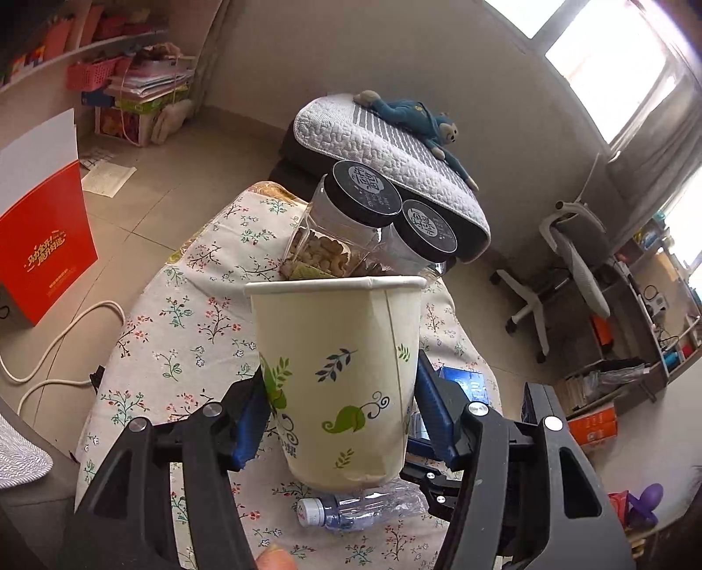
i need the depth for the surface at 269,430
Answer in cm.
~24.5 centimetres
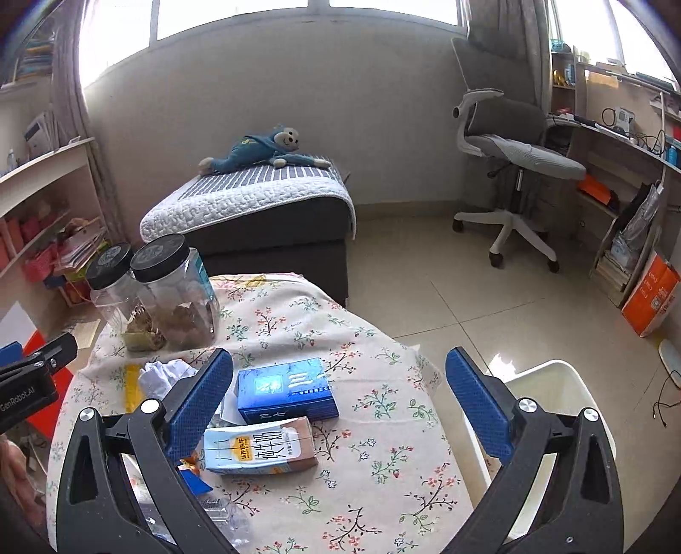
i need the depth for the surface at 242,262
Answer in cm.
~62.9 centimetres
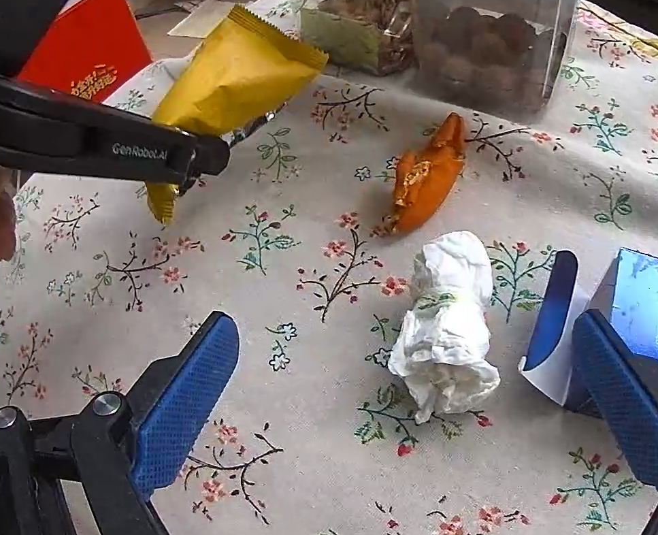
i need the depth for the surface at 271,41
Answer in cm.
~19.7 centimetres
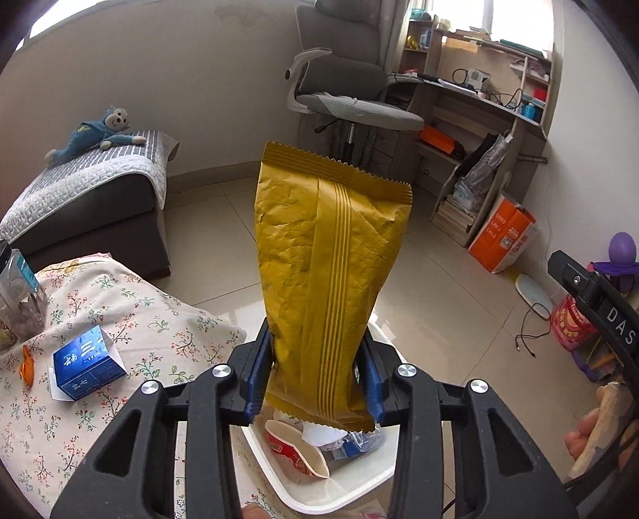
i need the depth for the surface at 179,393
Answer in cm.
~7.0 centimetres
